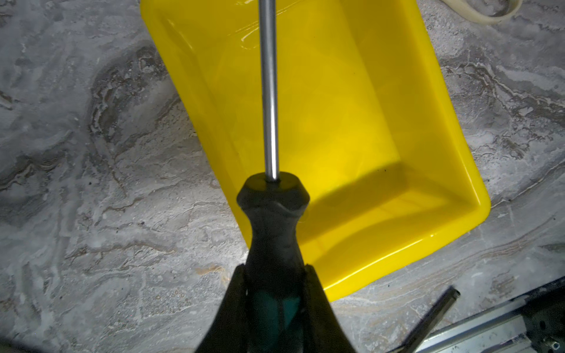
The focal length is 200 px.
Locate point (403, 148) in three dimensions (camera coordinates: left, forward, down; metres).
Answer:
(-0.129, 0.204, -0.021)

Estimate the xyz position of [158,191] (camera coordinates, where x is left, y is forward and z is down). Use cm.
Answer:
(13.1, 21.5, 2.2)

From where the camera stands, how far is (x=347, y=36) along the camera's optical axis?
0.21m

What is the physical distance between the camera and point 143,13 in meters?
0.13

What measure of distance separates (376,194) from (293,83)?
0.14 m

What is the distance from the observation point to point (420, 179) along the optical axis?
0.652 ft

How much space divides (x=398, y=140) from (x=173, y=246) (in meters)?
0.27

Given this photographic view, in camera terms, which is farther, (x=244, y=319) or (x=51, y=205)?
(x=51, y=205)

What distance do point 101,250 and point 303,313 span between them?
0.26 metres

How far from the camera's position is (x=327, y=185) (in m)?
0.22

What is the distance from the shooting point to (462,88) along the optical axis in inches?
8.71

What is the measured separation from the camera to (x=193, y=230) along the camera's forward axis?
8.60 inches

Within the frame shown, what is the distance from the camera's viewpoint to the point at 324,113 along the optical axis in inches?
8.37

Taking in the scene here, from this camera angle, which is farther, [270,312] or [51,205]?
[51,205]

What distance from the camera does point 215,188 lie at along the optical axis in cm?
21.7

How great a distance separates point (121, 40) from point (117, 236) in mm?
195

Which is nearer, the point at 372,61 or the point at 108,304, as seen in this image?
the point at 372,61

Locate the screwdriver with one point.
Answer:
[271, 210]
